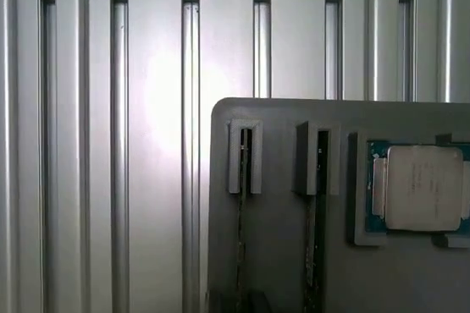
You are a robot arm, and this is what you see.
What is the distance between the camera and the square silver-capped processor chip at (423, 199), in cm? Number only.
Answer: 16.4
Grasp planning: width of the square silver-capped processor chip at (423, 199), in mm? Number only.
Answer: 38
